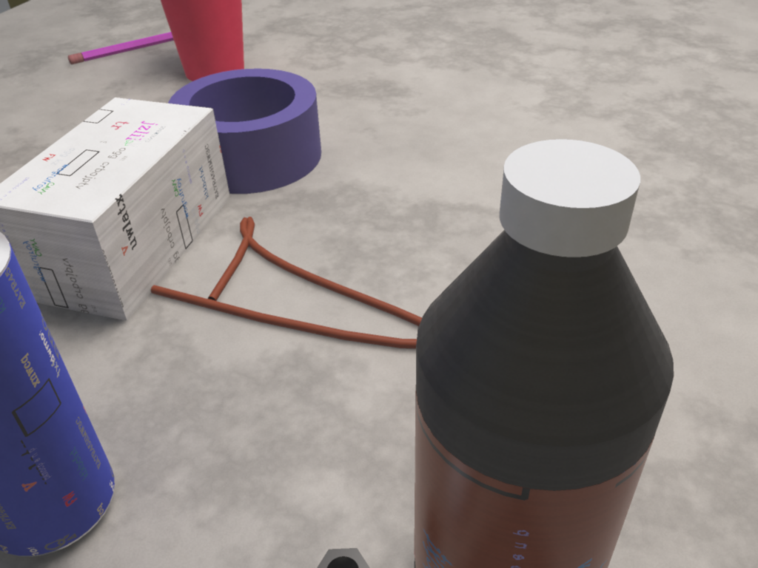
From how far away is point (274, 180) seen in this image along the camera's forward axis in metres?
0.49

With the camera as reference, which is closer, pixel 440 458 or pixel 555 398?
pixel 555 398

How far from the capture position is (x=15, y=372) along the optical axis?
0.756 feet

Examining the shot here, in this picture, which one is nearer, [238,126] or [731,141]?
[238,126]

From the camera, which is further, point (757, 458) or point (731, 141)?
point (731, 141)

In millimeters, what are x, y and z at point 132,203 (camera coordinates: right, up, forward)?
(-134, 44, 379)

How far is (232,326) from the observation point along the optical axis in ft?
1.27

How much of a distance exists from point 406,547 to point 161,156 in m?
0.25

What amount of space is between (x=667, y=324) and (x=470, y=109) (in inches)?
11.00

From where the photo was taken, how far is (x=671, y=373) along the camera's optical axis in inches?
7.13

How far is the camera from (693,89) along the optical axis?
1.976ft

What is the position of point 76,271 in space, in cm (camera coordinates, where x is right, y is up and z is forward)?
(-16.4, 0.7, 37.7)

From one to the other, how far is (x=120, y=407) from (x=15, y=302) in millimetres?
131

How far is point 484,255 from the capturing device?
0.18 metres

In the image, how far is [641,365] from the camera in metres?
0.17

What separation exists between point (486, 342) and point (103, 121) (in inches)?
13.78

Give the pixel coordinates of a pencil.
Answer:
(120, 48)

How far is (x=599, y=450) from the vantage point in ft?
0.55
